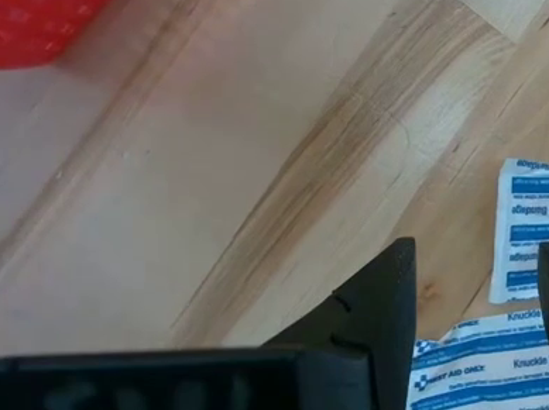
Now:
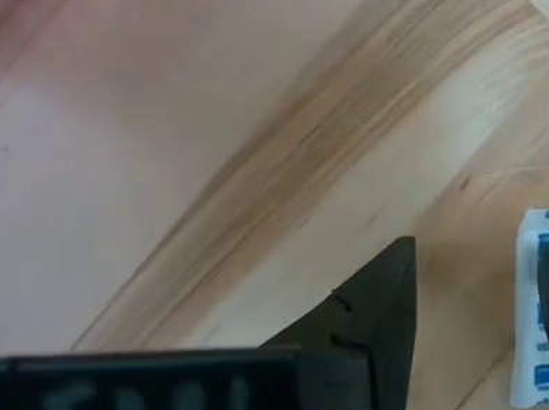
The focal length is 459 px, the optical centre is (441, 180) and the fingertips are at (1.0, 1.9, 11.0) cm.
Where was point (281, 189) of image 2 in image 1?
[332, 163]
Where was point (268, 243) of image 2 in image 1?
[327, 201]
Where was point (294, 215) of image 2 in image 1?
[343, 180]
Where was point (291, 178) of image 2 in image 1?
[338, 155]
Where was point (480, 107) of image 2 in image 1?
[462, 94]
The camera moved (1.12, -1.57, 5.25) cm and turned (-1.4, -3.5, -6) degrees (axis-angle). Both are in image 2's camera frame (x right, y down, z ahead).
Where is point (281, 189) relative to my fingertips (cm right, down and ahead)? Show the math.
Same point in image 1: (332, 163)
Lens distortion: small
With the camera's turn undone = (332, 163) rotated by (1.4, 3.5, 6) degrees = (364, 142)
Parallax in x = 364 - 281 = 83 px
Pixels from centre = 364 - 441 = -77 px
Depth = (focal length * move right - pixels from centre * move ahead) / parallax = (459 * 1.12 - (-77) * 5.25) / 83 = (514.08 - (-404.25)) / 83 = 918.33 / 83 = 11.1 cm
Right of the camera = (x - centre x) * depth / focal length = (281 - 441) * 11.1 / 459 = -3.9 cm
Down from the camera = (y - centre y) * depth / focal length = (189 - 180) * 11.1 / 459 = 0.2 cm
Offset = (right, down, depth) - fingertips = (-3.9, 0.2, 11.1) - (1.0, 1.9, 11.0) = (-4.9, -1.7, 0.1) cm
Is that point where the fingertips would close? maybe
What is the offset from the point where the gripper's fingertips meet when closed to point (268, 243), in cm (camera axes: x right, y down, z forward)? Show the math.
Same point in image 1: (327, 201)
Lens distortion: small
With the camera's turn undone = (327, 201) rotated by (1.4, 3.5, 6) degrees = (355, 179)
Parallax in x = 355 - 268 = 87 px
Pixels from centre = 355 - 441 = -86 px
Depth = (focal length * move right - pixels from centre * move ahead) / parallax = (459 * 1.12 - (-86) * 5.25) / 87 = (514.08 - (-451.5)) / 87 = 965.58 / 87 = 11.1 cm
Right of the camera = (x - centre x) * depth / focal length = (268 - 441) * 11.1 / 459 = -4.2 cm
Down from the camera = (y - centre y) * depth / focal length = (243 - 180) * 11.1 / 459 = 1.5 cm
Offset = (right, down, depth) - fingertips = (-4.2, 1.5, 11.1) - (1.0, 1.9, 11.0) = (-5.2, -0.4, 0.1) cm
Is that point where the fingertips would close? no
